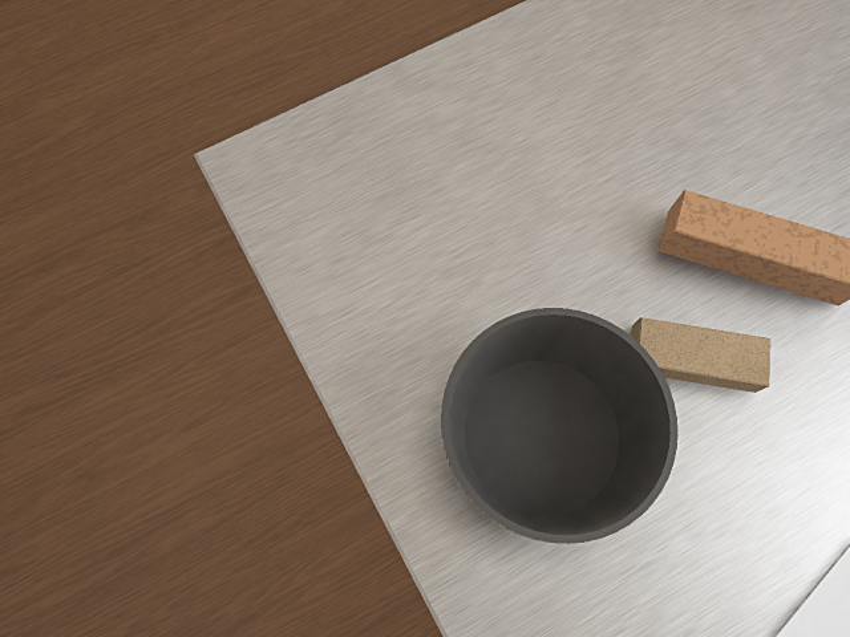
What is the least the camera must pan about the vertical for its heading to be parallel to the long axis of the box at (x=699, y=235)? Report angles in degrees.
72
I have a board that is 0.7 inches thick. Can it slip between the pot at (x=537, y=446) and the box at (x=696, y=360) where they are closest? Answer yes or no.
no
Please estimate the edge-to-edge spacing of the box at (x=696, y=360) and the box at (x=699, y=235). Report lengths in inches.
1.4
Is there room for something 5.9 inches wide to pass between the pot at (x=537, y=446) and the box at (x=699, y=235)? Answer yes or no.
no
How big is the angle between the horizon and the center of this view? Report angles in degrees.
72
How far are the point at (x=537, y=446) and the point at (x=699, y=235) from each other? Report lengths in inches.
5.4
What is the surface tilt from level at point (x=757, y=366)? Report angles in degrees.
0
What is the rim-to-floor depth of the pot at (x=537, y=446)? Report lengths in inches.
1.9
